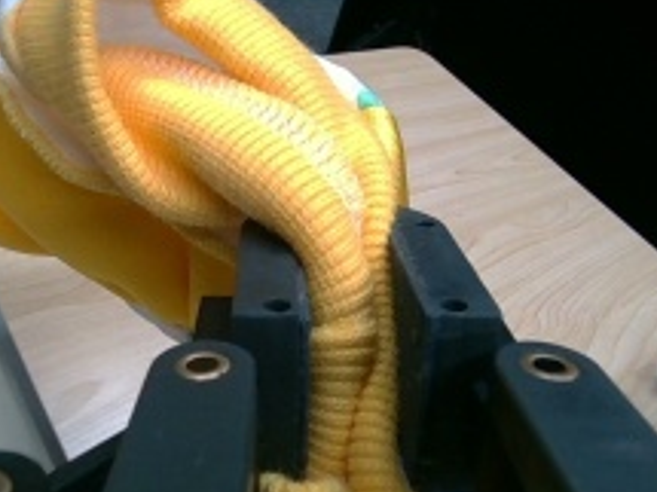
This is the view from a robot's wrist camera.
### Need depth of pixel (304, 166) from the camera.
9.2 centimetres

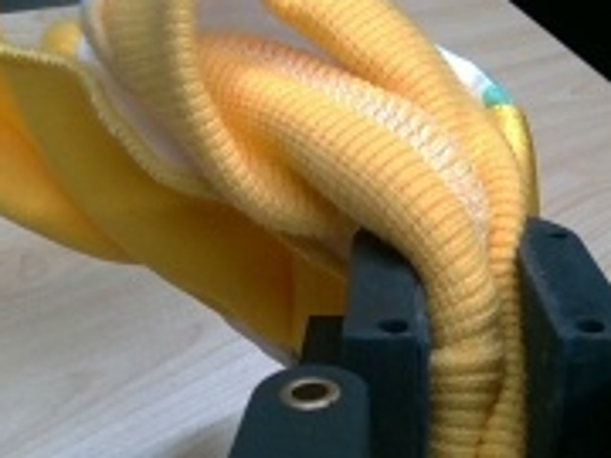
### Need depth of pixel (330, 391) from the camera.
7.2 centimetres

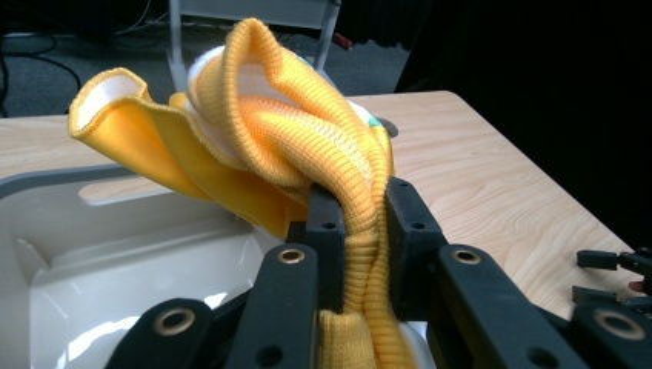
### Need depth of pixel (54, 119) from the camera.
36.1 centimetres

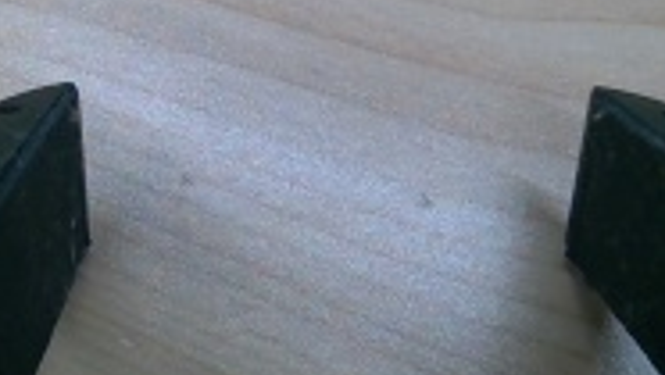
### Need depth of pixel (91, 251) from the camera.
10.5 centimetres

